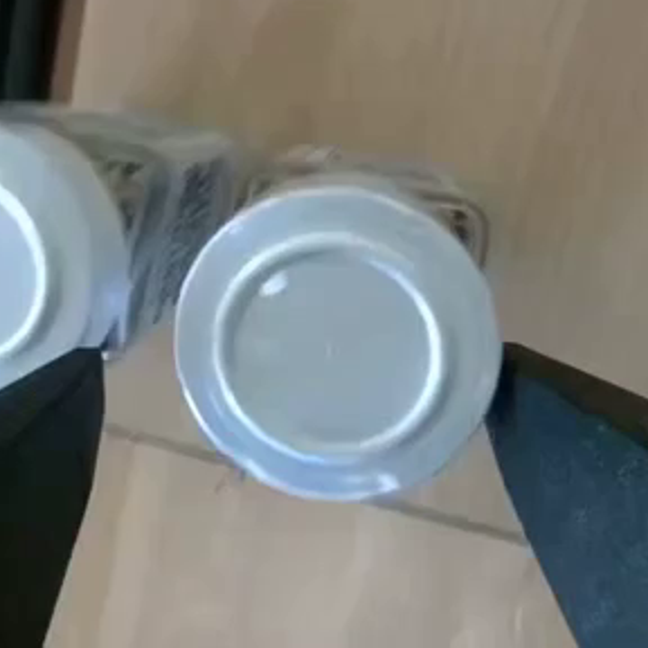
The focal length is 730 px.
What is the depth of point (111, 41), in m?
0.208
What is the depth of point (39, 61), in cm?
24.1
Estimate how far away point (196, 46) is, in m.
0.203
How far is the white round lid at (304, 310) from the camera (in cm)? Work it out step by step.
True size ≈ 4.3 cm
Edge pixels: (223, 228), (450, 456)
Size in the image = √((450 − 223)² + (456 − 228)²) = 322 px
Depth = focal length × true size / size in the image = 730 × 4.3 / 322 = 9.7 cm
